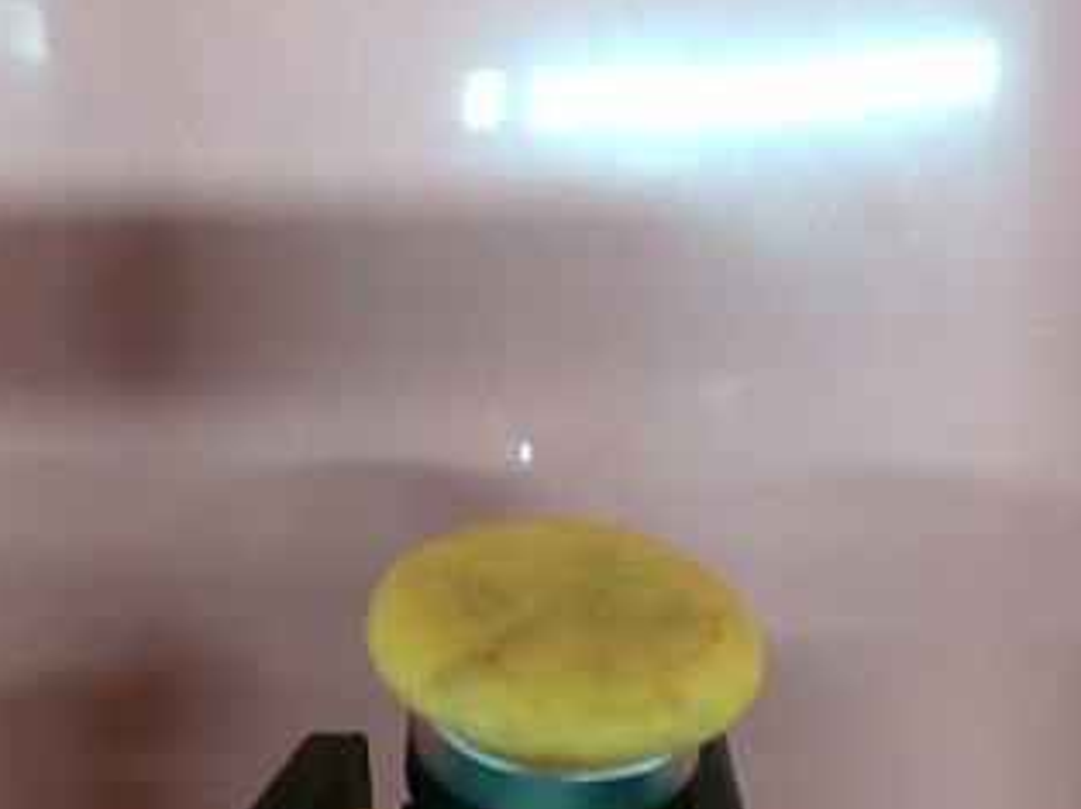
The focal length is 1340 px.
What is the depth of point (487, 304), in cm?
20.3
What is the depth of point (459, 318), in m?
0.203
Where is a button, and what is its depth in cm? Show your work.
Location: (559, 679)
Edge pixels: (370, 650), (762, 650)
Span in pixels = 762 − 370 = 392 px
Physical span ≈ 3.8 cm
Distance from the camera = focal length × physical span / span in pixels = 1340 × 3.8 / 392 = 13.0 cm
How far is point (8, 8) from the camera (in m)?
0.196
